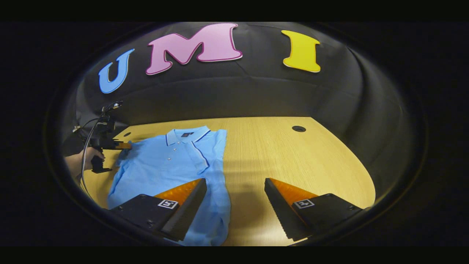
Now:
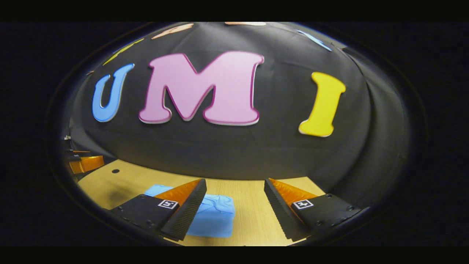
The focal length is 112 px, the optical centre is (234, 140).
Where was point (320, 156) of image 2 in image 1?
[316, 93]
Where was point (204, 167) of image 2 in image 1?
[204, 102]
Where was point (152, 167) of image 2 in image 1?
[159, 119]
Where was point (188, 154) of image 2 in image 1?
[189, 94]
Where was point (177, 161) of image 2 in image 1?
[181, 104]
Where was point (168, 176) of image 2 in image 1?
[175, 123]
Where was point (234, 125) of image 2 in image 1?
[223, 62]
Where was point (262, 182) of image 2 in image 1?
[262, 115]
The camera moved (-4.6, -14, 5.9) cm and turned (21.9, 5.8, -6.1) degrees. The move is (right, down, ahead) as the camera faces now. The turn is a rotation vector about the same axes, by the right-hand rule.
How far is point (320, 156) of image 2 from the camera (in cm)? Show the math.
In image 1: (316, 93)
Lens distortion: too large to triangulate
Depth by eye ≈ 39.6 cm
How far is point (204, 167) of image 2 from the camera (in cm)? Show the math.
In image 1: (204, 102)
Lens distortion: too large to triangulate
Depth by eye ≈ 40.5 cm
